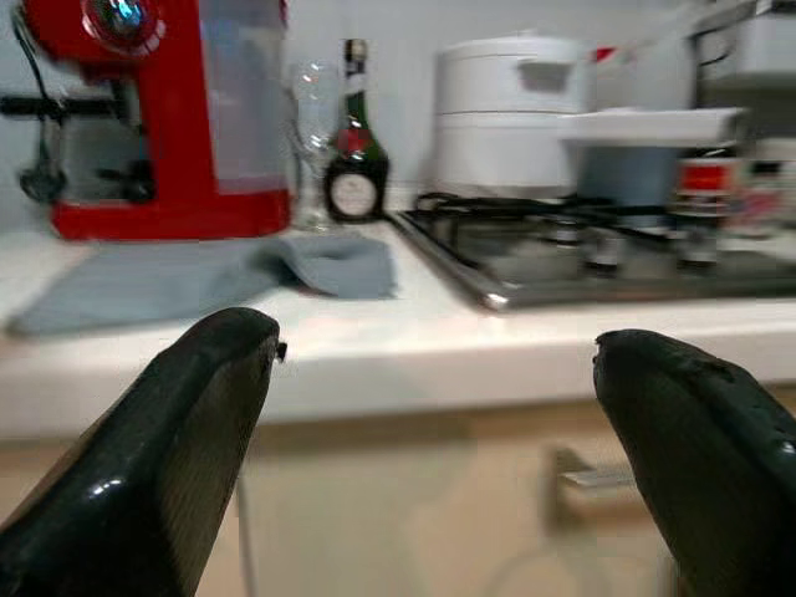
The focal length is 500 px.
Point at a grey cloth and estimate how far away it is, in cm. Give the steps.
Position in the image: (212, 279)
Edge pixels: (39, 295), (391, 255)
Apparent span = √((391 - 39)² + (295 - 255)²) = 354 px
Real span ≈ 26.4 cm
Distance from the camera = focal length × real span / apparent span = 500 × 26.4 / 354 = 37.3 cm
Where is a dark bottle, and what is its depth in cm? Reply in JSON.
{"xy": [353, 151], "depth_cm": 66.2}
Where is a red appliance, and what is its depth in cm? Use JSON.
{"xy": [163, 112], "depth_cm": 52.1}
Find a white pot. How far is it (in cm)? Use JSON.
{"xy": [516, 112], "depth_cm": 54.6}
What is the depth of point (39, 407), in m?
0.232
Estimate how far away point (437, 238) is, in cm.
50.2
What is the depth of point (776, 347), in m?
0.282
